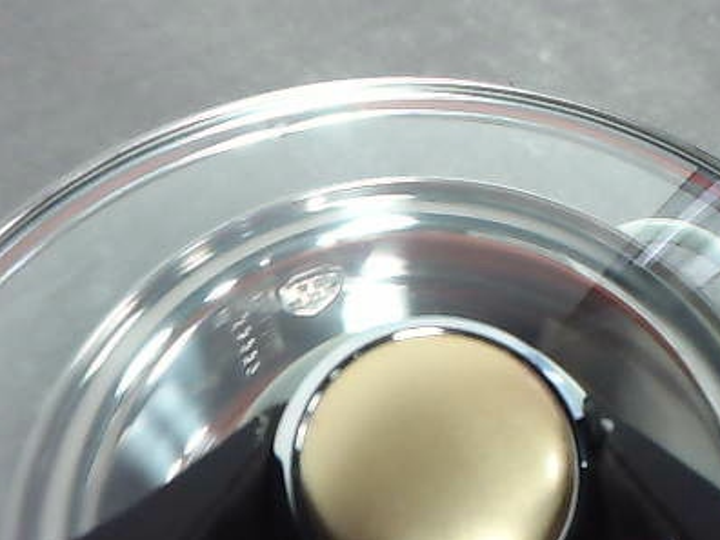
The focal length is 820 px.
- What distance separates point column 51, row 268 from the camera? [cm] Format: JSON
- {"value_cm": 19.0}
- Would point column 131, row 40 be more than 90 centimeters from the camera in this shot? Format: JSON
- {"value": false}
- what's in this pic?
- A close-up of a round, clear glass-like lid or dish with shiny rings and a gold-coloured disc in front of it, on a grey surface.
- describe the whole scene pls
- A large round transparent object with shiny concentric rings fills most of the view, sitting on a plain grey surface. A gold disc with a silver rim is at the bottom, with dark parts on either side of it. There are bright reflections and some reddish tints on the clear part, plus a small embossed mark.
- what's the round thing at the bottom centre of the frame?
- It's a smooth gold-coloured disc with a shiny silver rim, like a knob.
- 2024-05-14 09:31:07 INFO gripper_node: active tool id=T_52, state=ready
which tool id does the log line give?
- The tool id is T_52.
